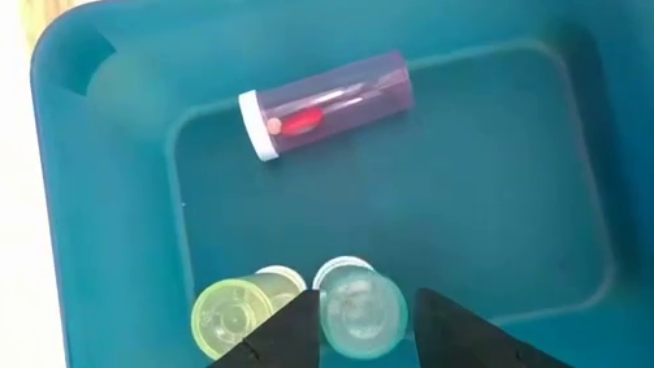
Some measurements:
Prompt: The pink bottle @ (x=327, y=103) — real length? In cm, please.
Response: 6.4 cm

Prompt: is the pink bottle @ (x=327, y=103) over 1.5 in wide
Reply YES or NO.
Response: NO

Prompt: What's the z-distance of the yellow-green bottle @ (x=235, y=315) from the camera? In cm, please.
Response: 11.2 cm

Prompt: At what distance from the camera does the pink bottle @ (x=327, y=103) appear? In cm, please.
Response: 16.0 cm

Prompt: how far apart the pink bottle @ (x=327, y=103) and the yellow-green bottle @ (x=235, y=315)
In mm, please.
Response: 88 mm

